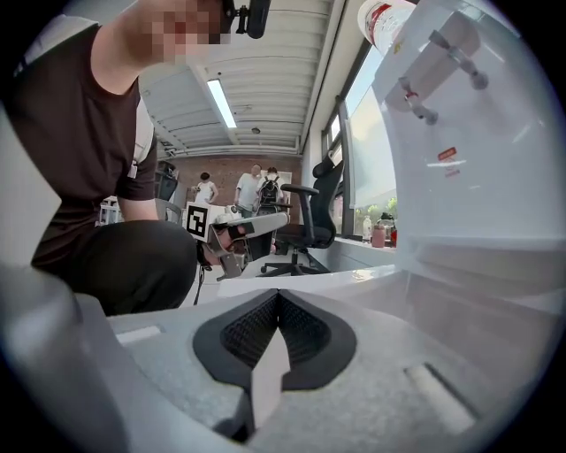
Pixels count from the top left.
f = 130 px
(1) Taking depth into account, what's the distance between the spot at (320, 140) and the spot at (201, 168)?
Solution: Around 3.49 meters.
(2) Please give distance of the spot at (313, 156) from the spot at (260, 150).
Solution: Roughly 1.66 meters in a straight line.
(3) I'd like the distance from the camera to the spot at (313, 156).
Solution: Maybe 2.62 meters.
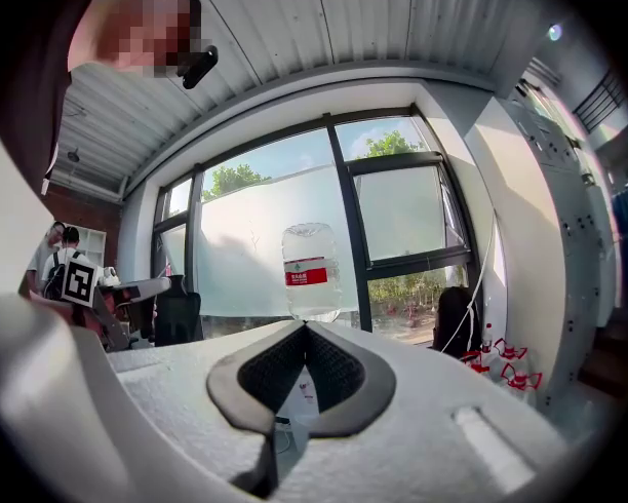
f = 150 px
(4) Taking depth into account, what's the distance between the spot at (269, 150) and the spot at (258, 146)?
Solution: Around 0.15 meters.
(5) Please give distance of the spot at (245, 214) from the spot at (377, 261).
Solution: Roughly 1.20 meters in a straight line.
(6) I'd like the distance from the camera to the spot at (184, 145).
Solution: Maybe 1.24 meters.
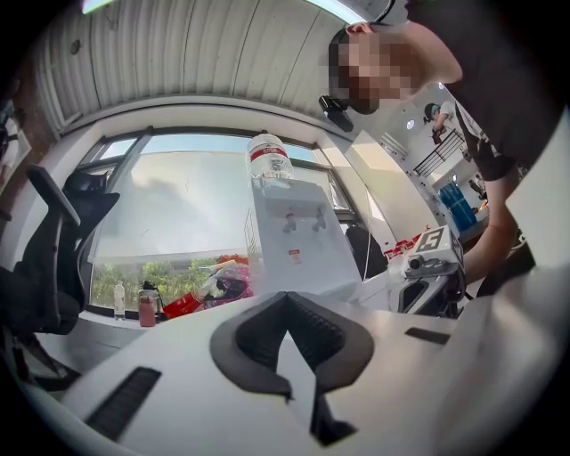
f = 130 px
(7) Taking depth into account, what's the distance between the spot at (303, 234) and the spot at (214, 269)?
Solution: Around 0.49 meters.
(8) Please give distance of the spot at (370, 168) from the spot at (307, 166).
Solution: Roughly 0.76 meters in a straight line.
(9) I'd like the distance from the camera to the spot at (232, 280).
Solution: Maybe 0.56 meters.
